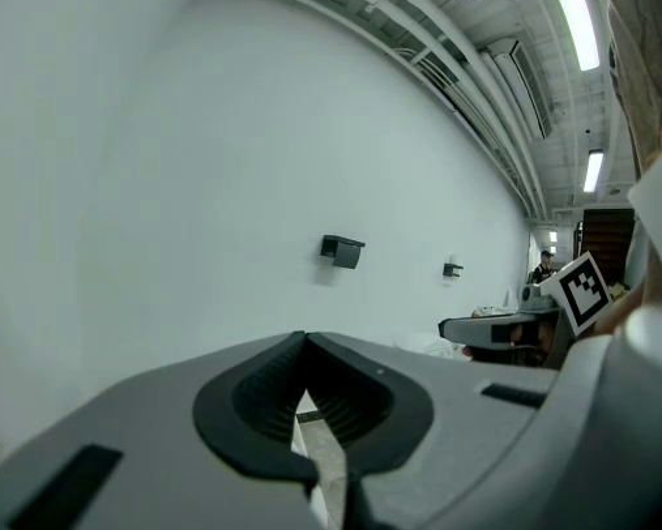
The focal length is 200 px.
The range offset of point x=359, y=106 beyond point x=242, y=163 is 9.6 in.
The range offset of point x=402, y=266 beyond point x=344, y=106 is 14.5 in.
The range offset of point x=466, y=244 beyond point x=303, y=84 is 37.8 in.
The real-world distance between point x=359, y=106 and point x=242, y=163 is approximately 30.9 in.
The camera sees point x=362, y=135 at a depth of 38.0 in.
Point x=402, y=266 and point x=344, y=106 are 40.4 in apart.
